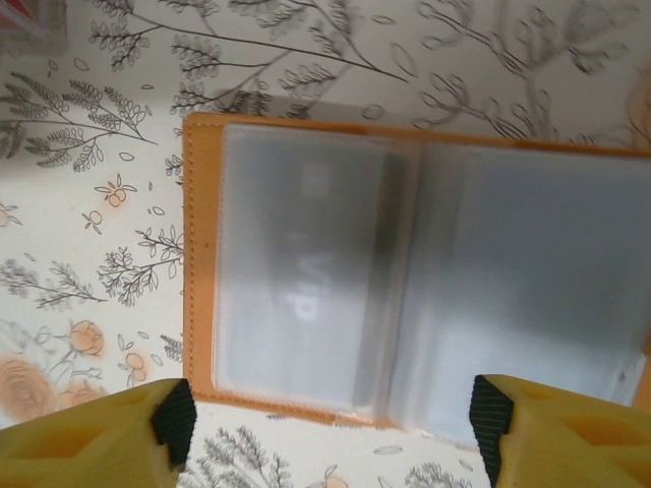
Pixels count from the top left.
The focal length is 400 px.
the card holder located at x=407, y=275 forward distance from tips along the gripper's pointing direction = 0.038 metres
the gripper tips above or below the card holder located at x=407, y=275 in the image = below
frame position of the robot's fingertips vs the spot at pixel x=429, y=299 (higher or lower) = lower
